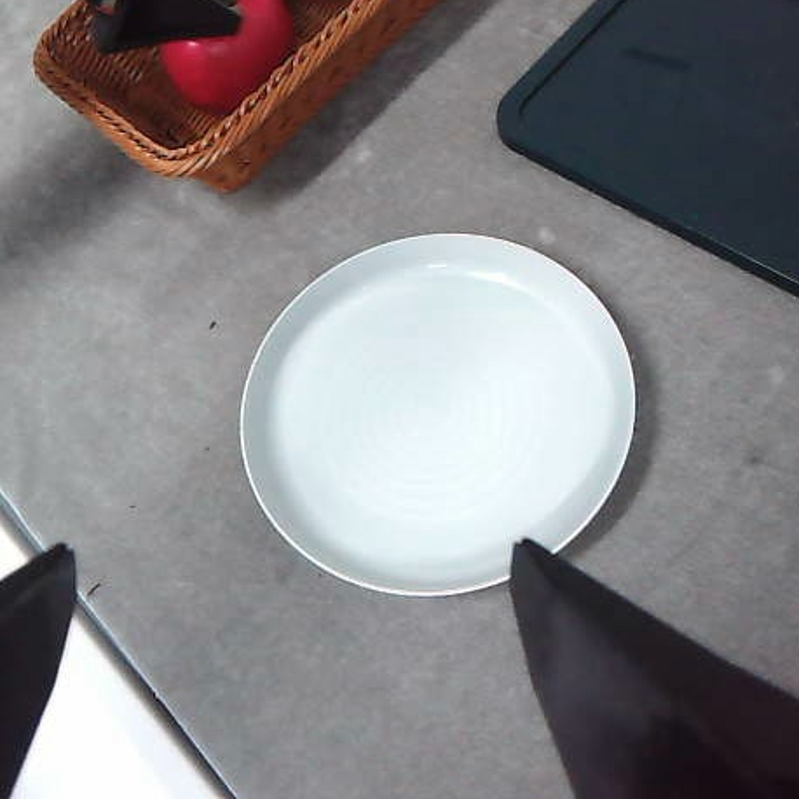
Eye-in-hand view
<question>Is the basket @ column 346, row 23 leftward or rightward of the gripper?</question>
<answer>Right, no doubt.</answer>
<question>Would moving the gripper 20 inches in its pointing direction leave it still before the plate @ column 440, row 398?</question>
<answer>no</answer>
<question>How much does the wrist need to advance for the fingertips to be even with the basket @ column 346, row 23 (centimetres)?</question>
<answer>I'd say 37.2 centimetres.</answer>
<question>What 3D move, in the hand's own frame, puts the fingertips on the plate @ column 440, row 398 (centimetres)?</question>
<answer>The hand-frame displacement from the fingertips to the plate @ column 440, row 398 is 7.2 centimetres to the right, 7.7 centimetres down and 25.3 centimetres forward.</answer>
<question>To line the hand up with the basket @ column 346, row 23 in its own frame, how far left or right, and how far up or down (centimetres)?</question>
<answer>Move the gripper 2.9 centimetres to the right and 9.7 centimetres up.</answer>
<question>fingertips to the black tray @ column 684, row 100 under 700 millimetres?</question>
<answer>yes</answer>
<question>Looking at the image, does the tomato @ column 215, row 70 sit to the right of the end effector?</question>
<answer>no</answer>
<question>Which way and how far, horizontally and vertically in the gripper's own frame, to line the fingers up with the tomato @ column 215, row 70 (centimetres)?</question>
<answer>To line the gripper up with the tomato @ column 215, row 70 in its own frame, it should move 4.7 centimetres to the left and 7.3 centimetres up.</answer>
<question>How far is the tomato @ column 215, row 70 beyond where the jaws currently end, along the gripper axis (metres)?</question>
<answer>0.407 metres from the fingertips.</answer>
